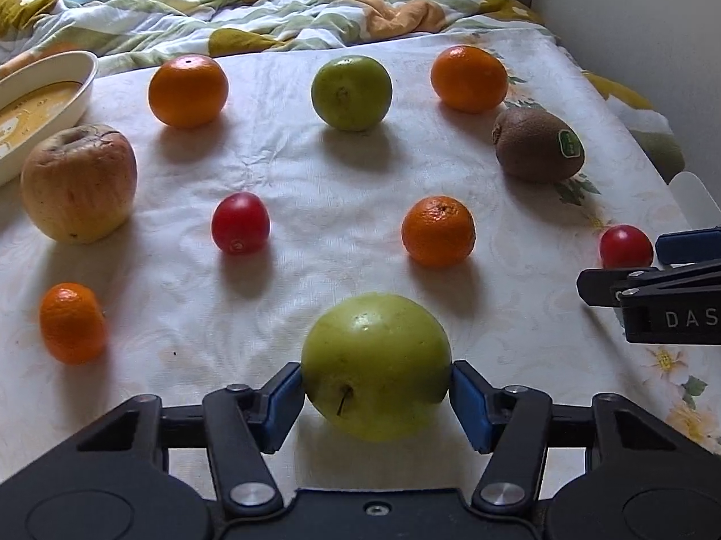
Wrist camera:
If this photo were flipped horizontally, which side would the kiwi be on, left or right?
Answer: Left
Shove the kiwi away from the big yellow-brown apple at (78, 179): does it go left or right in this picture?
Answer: Right
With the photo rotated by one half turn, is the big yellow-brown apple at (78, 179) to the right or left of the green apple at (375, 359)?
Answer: Right
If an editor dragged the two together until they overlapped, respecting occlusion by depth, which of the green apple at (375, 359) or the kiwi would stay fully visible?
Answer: The green apple
